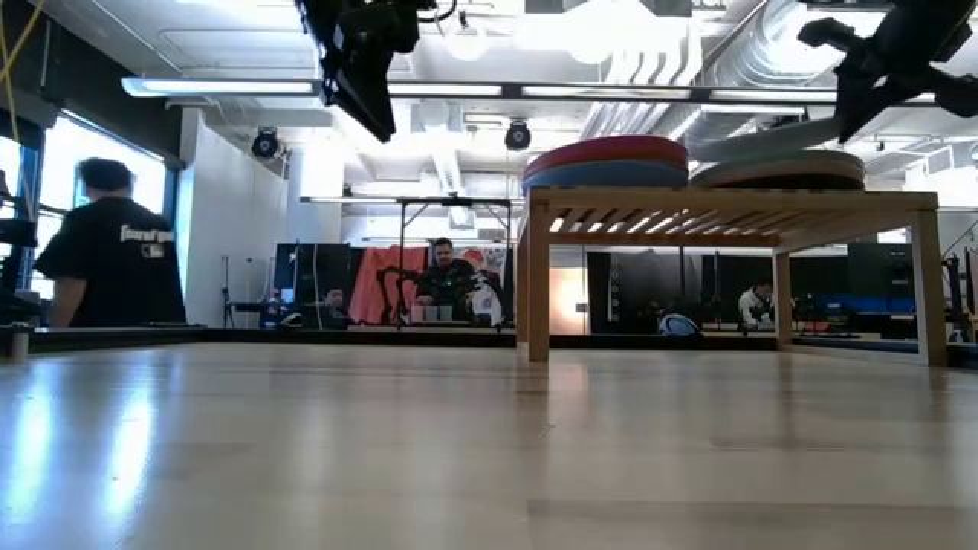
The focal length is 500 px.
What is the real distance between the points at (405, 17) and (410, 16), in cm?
0.6
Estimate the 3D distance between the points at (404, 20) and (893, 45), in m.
0.476
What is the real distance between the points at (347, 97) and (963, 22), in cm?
60.2
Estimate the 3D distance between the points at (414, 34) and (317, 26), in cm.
9.8
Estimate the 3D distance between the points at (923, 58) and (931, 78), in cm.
2.1
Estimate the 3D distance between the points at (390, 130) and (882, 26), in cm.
49.1
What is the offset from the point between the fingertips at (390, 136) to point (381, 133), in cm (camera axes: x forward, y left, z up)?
0.8, 1.2, 0.5
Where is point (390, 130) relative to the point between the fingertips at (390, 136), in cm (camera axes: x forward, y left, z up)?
-1.5, -0.3, 0.2
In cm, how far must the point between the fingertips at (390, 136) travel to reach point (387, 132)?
1.7
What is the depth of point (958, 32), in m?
0.469
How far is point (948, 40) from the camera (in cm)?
47.3
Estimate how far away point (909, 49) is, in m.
0.464
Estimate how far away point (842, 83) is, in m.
0.518
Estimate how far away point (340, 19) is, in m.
0.430
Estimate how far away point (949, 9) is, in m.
0.435
